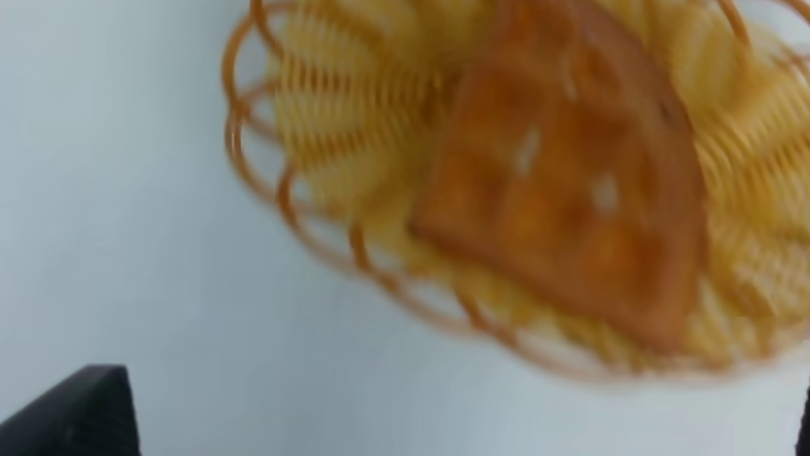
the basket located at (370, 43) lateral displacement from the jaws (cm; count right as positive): -2.6
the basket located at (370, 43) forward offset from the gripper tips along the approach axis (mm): 177
